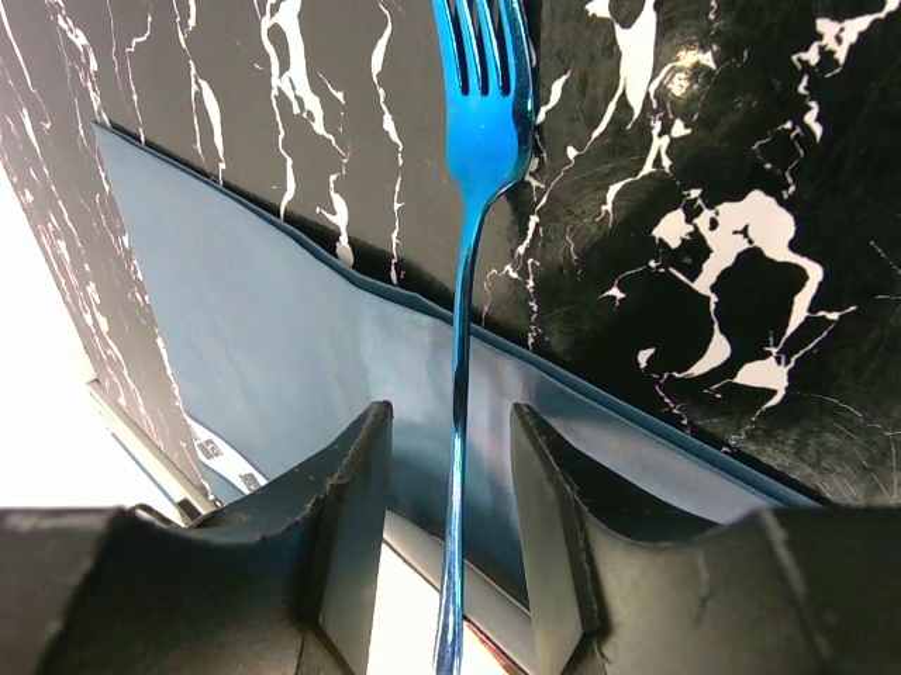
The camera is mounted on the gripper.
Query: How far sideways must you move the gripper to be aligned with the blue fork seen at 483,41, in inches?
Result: Right 0.3 inches
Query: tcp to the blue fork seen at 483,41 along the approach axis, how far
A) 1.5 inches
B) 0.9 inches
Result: A
